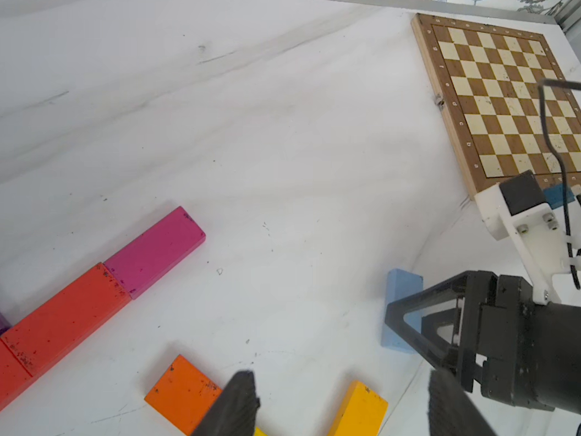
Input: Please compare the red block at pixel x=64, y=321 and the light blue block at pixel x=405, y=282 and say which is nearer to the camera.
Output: The red block.
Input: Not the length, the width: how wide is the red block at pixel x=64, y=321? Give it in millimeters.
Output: 31 millimetres.
